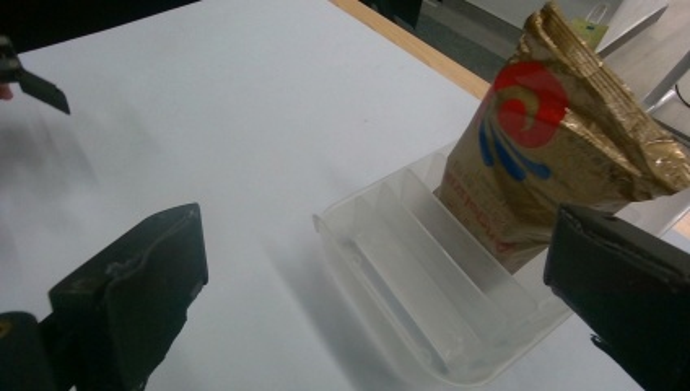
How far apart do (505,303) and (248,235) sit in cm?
20.5

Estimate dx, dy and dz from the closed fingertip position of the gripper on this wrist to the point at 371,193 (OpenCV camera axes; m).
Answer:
(0.013, -0.011, 0.167)

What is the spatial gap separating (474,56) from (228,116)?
1423 millimetres

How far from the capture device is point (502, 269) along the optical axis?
0.221 meters

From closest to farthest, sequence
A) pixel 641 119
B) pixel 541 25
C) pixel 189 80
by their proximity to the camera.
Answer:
pixel 641 119 → pixel 541 25 → pixel 189 80

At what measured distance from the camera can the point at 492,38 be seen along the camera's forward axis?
1598 mm

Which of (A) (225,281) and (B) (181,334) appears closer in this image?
(B) (181,334)

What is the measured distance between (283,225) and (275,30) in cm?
31.2

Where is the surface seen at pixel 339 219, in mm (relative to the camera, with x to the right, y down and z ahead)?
(-3, 18, 286)

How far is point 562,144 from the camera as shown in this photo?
0.503ft

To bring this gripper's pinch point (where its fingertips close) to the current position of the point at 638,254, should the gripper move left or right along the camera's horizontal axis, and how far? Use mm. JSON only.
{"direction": "right", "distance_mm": 45}

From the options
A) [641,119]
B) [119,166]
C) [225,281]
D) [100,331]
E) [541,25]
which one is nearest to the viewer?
[100,331]

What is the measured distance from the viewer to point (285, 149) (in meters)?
0.363

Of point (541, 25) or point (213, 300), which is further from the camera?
point (213, 300)

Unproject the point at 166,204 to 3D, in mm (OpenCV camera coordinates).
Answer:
(-162, 7, 322)

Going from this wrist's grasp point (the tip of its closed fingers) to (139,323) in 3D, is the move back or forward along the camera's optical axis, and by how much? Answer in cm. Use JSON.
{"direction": "back", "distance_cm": 5.0}

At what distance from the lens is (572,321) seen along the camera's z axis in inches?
10.87

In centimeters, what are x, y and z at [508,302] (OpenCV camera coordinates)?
(10.5, 6.7, 22.3)

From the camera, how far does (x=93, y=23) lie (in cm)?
54.5

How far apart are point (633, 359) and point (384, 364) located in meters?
0.207

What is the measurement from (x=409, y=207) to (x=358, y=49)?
0.921 feet

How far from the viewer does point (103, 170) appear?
1.130ft

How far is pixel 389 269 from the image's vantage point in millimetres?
289

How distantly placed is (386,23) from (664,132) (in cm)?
47.7

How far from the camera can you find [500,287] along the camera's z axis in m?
0.225

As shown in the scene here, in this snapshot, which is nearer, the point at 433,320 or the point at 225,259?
the point at 433,320

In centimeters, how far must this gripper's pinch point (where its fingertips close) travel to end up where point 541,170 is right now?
10.5
